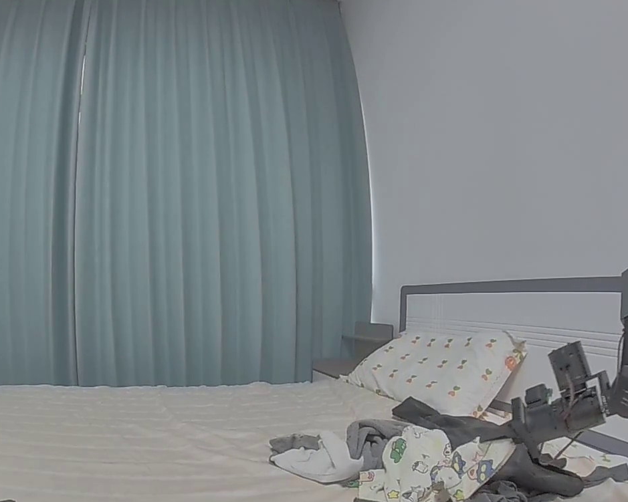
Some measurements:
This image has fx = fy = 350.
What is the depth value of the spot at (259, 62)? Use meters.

The estimated depth of the spot at (259, 62) from the camera is 2.07 m.

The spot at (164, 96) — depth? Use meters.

The depth of the spot at (164, 96) is 1.78 m.

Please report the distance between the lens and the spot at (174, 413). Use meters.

Relative to the camera, the spot at (174, 413) sits at a depth of 0.95 m.

